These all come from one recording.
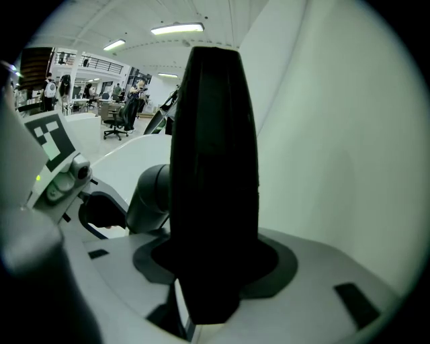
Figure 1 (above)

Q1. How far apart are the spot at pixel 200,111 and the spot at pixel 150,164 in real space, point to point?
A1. 1041 mm.

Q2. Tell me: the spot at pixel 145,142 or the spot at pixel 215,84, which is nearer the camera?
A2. The spot at pixel 215,84.

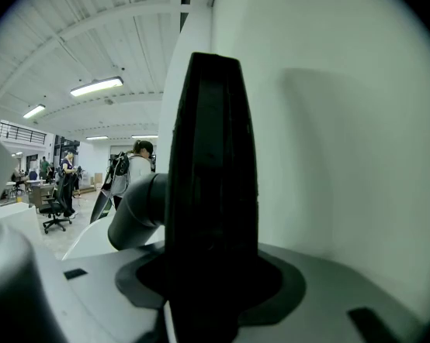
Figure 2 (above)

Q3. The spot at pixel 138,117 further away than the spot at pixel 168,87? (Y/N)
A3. Y.

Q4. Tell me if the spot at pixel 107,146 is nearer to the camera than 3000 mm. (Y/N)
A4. N.

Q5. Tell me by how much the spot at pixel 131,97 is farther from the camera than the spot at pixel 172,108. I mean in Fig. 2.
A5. 1651 mm.

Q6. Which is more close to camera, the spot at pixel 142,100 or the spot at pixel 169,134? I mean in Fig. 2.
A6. The spot at pixel 169,134.

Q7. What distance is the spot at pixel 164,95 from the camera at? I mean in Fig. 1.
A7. 4995 mm.

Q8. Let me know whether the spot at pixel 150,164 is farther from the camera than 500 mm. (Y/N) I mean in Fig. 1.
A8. Y.

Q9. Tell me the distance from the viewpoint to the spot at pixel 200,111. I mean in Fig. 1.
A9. 68 mm.

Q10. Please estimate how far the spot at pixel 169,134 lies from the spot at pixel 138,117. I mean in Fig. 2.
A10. 3922 mm.

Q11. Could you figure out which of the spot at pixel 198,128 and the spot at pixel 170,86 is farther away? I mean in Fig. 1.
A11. The spot at pixel 170,86.

